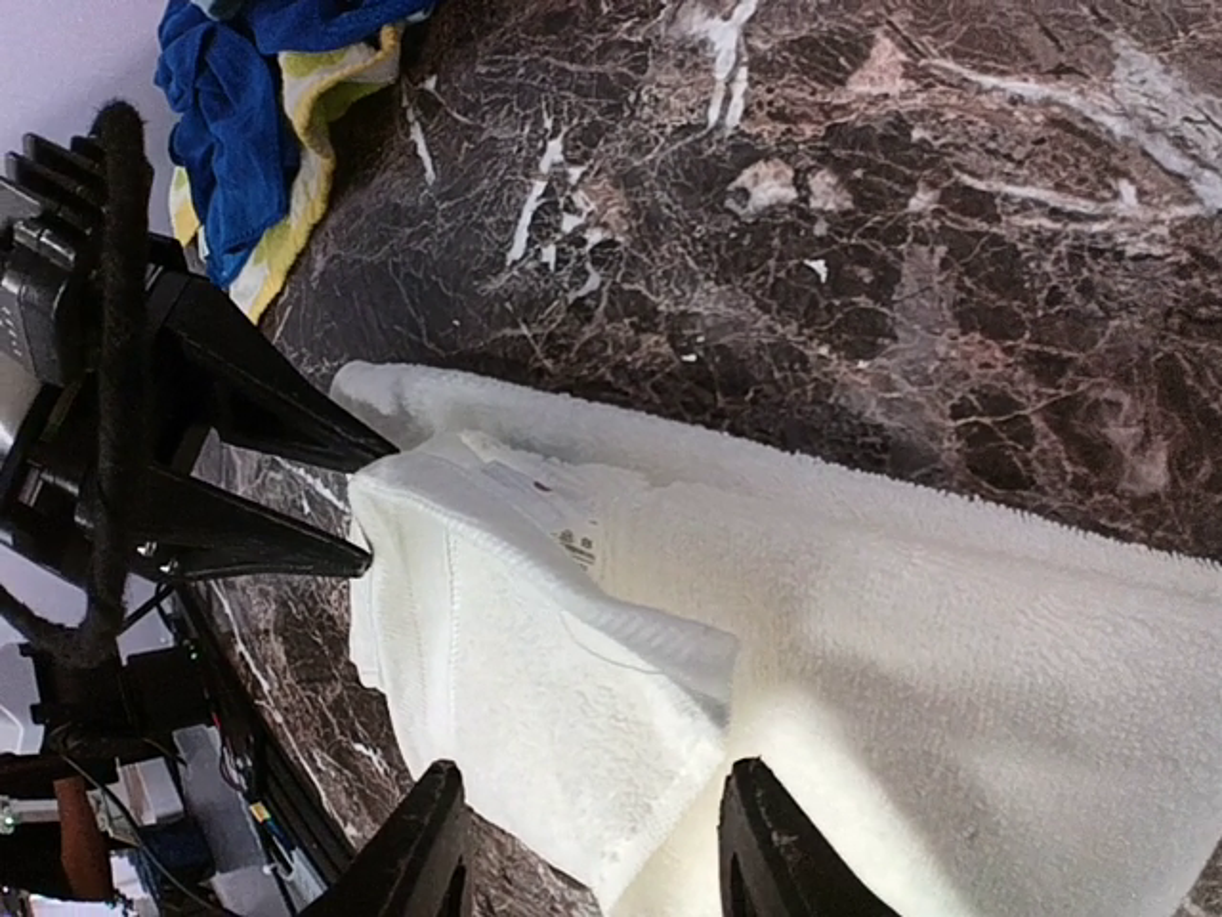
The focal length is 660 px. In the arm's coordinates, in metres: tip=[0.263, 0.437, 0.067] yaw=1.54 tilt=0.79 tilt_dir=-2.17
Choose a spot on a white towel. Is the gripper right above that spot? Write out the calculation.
White towel: pixel (978, 686)
Going straight down, the gripper lands at: (711, 718)
Error right in the picture ~ 0.049 m
Error up in the picture ~ 0.014 m
Picture right, in the arm's axes = (cos(yaw), sin(yaw)) = (cos(1.54), sin(1.54)) = (0.031, 1.000)
Picture up, in the arm's axes = (-sin(yaw), cos(yaw)) = (-1.000, 0.031)
Move = error right * picture right + error up * picture up = 0.049 * (0.031, 1.000) + 0.014 * (-1.000, 0.031) = (-0.012, 0.049) m
New position = tip + move = (0.263, 0.437) + (-0.012, 0.049) = (0.251, 0.486) m
Length of the move = sqrt((-0.012)**2 + 0.049**2) = 0.050 m
Lined up (within 0.02 m)? 0.050 >= 0.02, so no
